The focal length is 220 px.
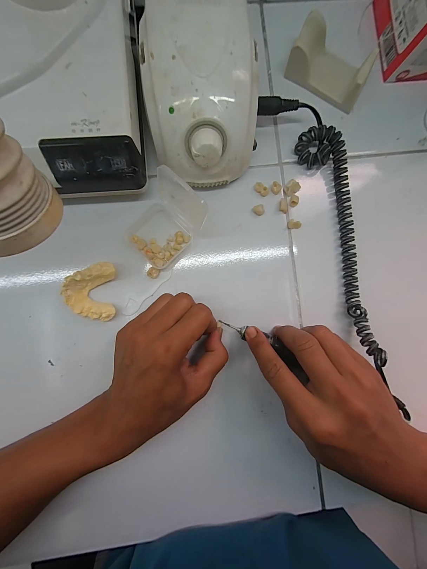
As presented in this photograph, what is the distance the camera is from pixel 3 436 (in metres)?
0.285

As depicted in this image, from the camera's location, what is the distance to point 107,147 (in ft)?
0.596

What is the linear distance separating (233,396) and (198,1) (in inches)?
14.04

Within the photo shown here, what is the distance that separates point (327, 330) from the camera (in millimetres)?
200

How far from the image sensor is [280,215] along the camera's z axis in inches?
10.04

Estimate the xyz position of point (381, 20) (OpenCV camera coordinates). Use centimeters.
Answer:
(19.7, -31.0, 25.7)

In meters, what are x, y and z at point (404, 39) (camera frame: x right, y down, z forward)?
(0.203, -0.261, 0.234)

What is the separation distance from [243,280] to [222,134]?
0.144 m

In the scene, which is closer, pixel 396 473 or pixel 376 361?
pixel 396 473

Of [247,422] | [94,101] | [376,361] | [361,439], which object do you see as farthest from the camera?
[247,422]

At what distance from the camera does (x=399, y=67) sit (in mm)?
246

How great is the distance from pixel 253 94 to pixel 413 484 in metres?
0.342

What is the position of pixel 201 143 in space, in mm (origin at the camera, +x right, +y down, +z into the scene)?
(-10, -119, 185)

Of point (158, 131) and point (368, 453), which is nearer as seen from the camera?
point (368, 453)

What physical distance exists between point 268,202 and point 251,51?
0.127 m

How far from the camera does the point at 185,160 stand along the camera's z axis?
21.0 cm

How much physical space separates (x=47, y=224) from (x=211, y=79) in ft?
0.546

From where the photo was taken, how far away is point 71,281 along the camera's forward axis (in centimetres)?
22.4

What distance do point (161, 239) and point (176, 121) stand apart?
0.109m

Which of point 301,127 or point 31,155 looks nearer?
point 31,155

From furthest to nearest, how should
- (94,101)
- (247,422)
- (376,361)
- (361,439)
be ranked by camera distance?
(247,422), (376,361), (94,101), (361,439)

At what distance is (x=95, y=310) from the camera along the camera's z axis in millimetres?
230

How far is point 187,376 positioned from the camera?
199mm
